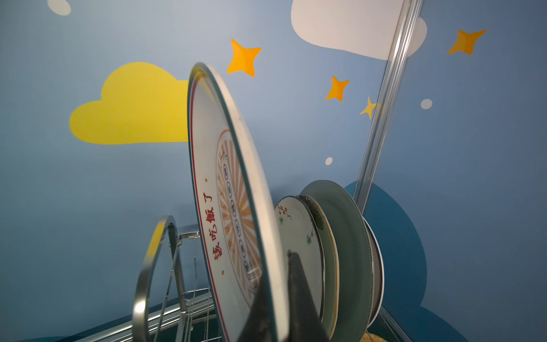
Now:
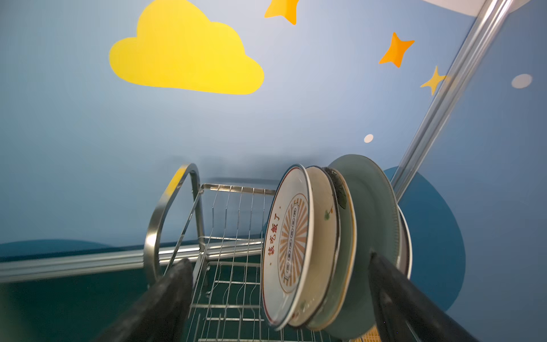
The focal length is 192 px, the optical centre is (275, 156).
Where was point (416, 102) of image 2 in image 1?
[359, 126]
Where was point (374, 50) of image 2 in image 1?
[320, 90]
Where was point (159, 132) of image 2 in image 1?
[126, 189]
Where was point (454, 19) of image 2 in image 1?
[373, 63]
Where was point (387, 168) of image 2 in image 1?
[348, 183]
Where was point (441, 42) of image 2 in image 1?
[367, 79]
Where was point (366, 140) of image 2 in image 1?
[327, 163]
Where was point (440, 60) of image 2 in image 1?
[370, 92]
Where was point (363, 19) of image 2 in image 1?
[308, 68]
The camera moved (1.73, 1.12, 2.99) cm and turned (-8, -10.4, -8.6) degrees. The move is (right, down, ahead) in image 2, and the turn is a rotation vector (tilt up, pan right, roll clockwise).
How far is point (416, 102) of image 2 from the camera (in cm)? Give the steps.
Match in image 1: (359, 126)
Lens distortion: small
With the camera's turn undone = (359, 126) rotated by (8, 10.4, 8.6) degrees = (414, 111)
Shift in y = 111 - 102 = 9 px, too small to triangulate
Depth by eye ~ 48.3 cm
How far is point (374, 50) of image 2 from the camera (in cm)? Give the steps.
Match in image 1: (320, 90)
Lens distortion: small, but non-square pixels can throw off triangulation
Depth by eye ~ 39.0 cm
